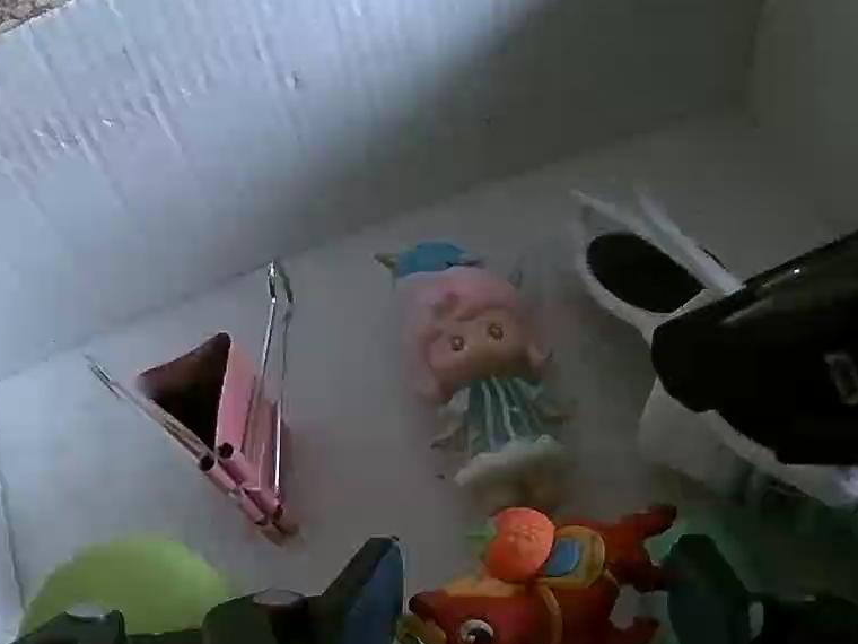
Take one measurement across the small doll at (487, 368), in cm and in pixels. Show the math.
Actual size ≈ 3.3 cm
Edges: (417, 390), (545, 350)
Apparent size = √((545 - 417)² + (390 - 350)²) = 134 px
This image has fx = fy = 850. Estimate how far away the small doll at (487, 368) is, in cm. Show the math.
Depth = focal length · actual size / apparent size = 850 · 3.3 / 134 = 20.9 cm
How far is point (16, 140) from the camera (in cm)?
17.3
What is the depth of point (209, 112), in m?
0.196
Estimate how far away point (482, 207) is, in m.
0.258
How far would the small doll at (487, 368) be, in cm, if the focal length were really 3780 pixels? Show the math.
Depth = focal length · actual size / apparent size = 3780 · 3.3 / 134 = 93.1 cm
